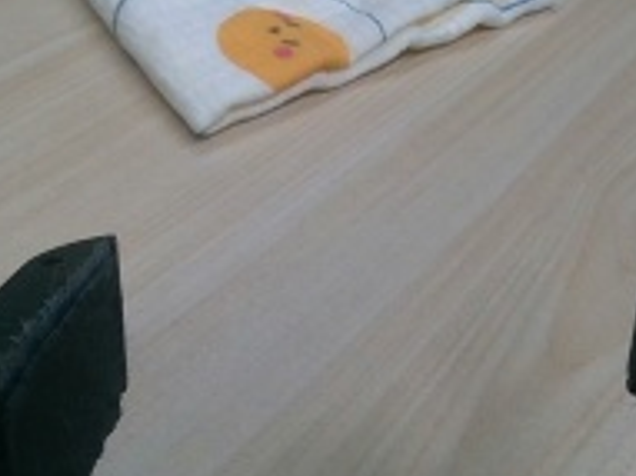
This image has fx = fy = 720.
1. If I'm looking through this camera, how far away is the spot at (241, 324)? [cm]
15.5 centimetres
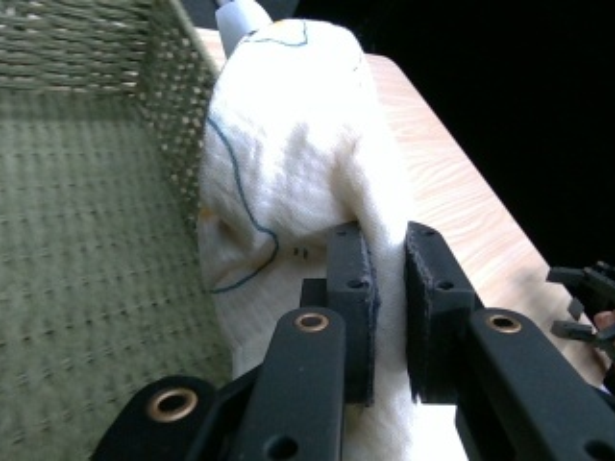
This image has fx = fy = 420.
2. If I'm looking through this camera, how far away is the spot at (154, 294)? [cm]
28.8 centimetres
